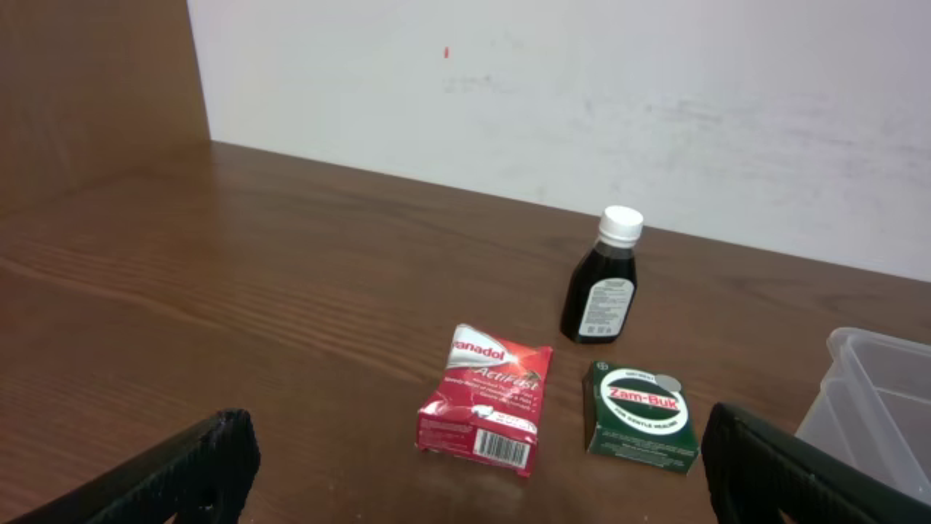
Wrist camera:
If the red Panadol packet @ (480, 412) is dragged toward the white cap @ (621, 219), which side of the red Panadol packet @ (480, 412) leads, left or right?

Right.

Does the white cap @ (621, 219) need a smaller clear spot on the shelf than the red Panadol packet @ (480, 412) before the robot sets it down?

Yes.

If this photo were flipped upside down, would the red Panadol packet @ (480, 412) appear above the white cap @ (621, 219)?

Yes.

If a tool must reach the red Panadol packet @ (480, 412) from the side not facing the white cap @ (621, 219), is that left or right, from the camera's view?

Left.

Turned upside down by a half turn, would the image show the container @ (867, 419) in its right half?

No.

